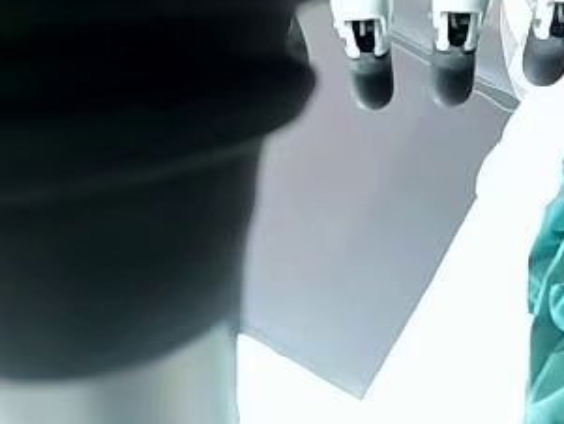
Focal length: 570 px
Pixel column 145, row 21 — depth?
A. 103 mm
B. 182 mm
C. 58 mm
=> C
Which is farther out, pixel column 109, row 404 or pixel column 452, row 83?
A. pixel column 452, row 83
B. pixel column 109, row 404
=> A
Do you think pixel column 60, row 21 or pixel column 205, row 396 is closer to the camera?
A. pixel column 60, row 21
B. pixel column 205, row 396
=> A
